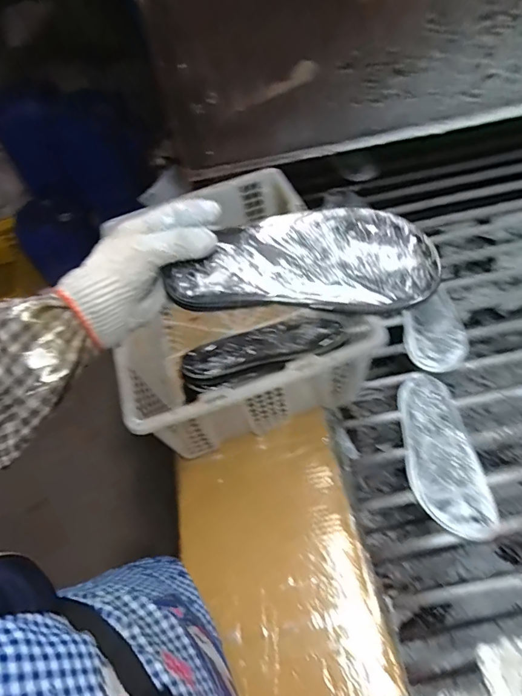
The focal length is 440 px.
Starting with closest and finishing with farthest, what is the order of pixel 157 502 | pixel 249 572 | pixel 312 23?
pixel 249 572 → pixel 312 23 → pixel 157 502

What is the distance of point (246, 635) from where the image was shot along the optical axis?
527 millimetres

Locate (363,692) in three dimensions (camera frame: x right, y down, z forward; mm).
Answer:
(109, 368, 476)

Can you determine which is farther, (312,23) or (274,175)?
(274,175)

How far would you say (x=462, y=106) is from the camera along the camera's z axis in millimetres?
847

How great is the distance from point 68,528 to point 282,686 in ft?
4.024

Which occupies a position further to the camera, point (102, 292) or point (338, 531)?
point (338, 531)

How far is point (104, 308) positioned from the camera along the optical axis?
37.5cm

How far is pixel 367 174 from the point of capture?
114.4 cm

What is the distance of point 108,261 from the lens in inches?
14.39

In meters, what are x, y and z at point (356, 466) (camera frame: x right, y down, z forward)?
(0.144, 0.179, 0.669)

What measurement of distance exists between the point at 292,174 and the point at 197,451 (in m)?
0.786

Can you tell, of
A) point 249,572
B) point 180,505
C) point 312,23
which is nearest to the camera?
point 249,572

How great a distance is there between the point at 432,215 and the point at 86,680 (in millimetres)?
1074

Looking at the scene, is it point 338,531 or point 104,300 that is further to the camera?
point 338,531

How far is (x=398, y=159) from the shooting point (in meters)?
1.221

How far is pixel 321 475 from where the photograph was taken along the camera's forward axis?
25.06 inches

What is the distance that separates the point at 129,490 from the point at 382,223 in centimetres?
144.4

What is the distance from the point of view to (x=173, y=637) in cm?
36.1

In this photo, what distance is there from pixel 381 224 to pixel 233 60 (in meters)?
0.516

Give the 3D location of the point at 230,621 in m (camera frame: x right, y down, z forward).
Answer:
(-0.037, 0.332, 0.539)

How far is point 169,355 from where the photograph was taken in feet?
2.663

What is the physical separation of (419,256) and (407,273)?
0.75 inches
